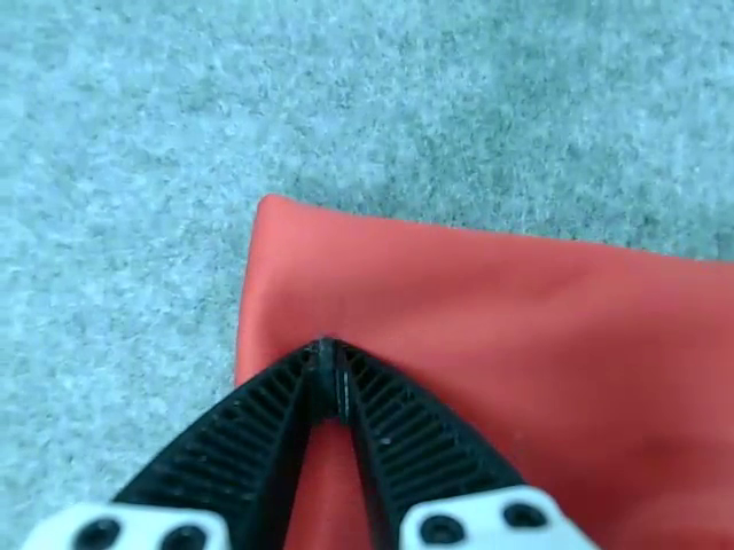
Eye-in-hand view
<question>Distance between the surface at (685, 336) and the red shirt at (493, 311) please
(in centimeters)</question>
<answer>approx 4.6 cm</answer>
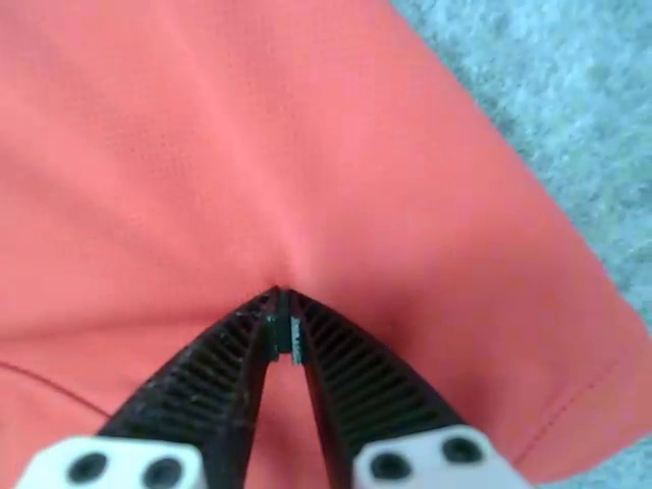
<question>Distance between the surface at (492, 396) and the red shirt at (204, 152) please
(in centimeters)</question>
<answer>approx 9.5 cm</answer>
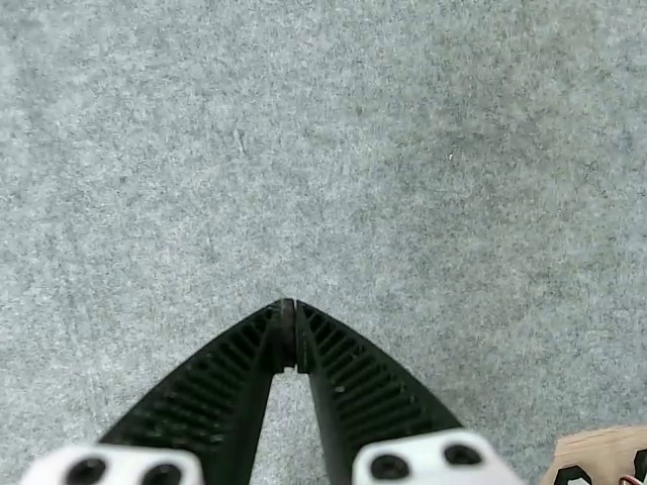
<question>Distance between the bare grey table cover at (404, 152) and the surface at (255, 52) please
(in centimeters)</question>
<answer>approx 11.5 cm</answer>
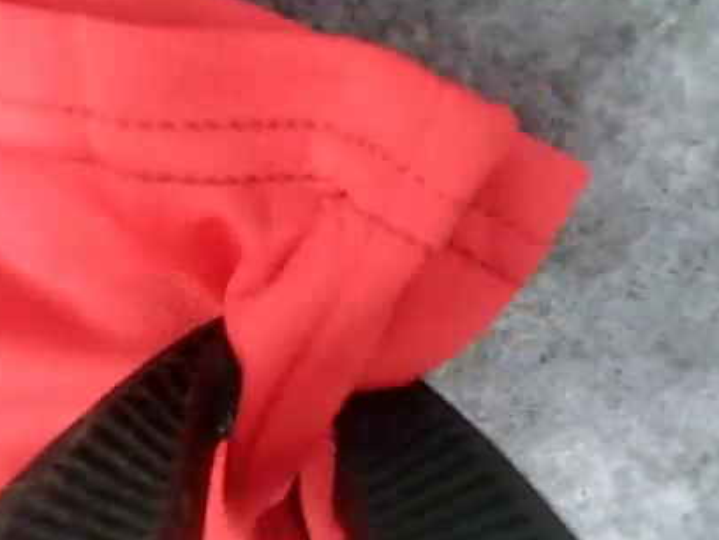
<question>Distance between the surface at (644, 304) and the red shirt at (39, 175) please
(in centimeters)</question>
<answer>approx 9.0 cm</answer>
